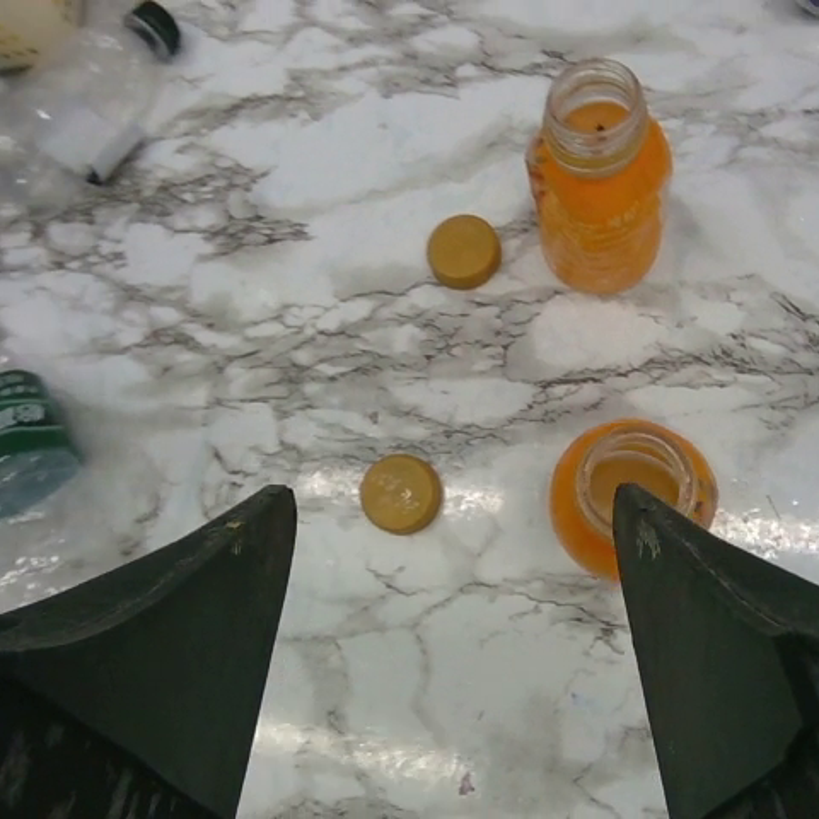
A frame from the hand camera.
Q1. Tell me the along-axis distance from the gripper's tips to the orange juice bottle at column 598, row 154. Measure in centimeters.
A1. 15.8

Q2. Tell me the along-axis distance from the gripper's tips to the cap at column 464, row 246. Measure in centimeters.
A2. 21.8

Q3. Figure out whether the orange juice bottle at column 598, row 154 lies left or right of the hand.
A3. right

